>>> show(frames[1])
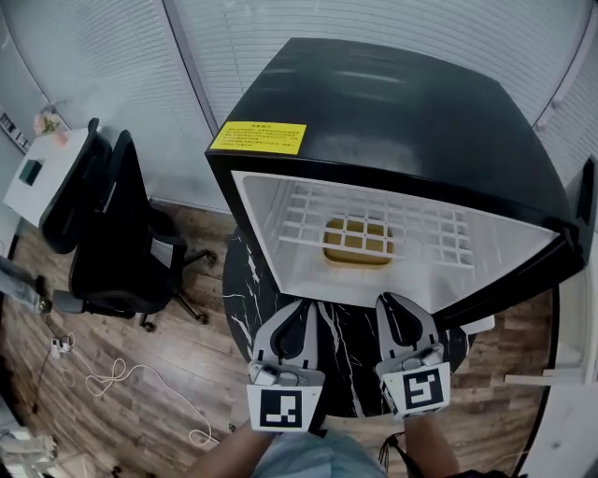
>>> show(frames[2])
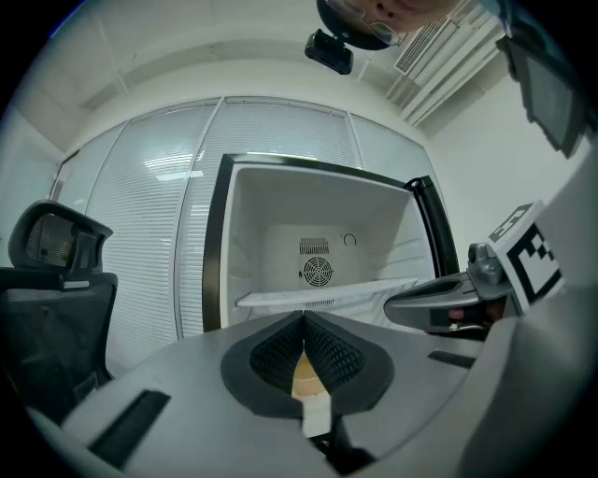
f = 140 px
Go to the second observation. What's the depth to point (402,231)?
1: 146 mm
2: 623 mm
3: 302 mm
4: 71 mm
3
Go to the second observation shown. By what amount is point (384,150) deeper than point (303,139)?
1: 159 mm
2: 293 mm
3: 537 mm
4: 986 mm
1
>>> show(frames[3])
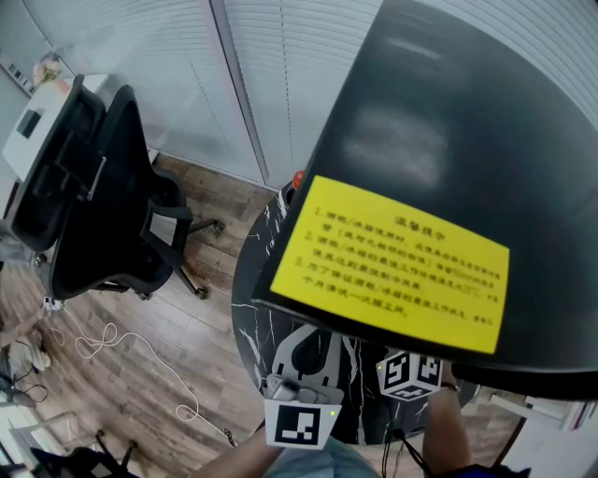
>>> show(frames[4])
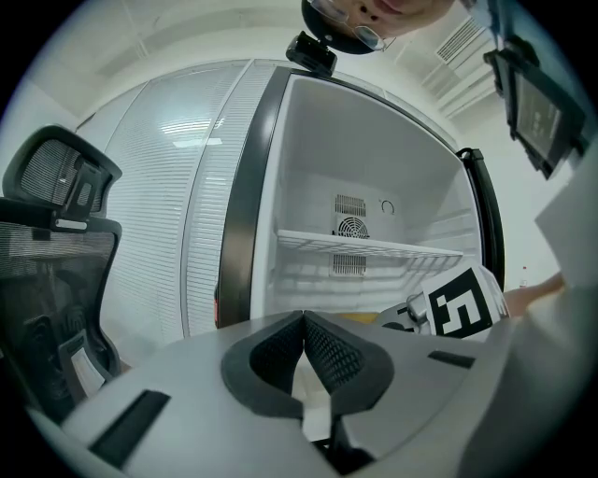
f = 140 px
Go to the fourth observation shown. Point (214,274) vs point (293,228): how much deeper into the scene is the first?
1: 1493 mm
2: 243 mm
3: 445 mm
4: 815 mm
2
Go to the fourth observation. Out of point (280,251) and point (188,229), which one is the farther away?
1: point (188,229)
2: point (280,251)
1
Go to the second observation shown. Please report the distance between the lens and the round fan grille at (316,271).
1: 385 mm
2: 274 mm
1
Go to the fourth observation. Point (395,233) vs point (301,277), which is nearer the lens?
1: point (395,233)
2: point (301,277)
2
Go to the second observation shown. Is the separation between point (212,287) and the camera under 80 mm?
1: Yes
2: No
2
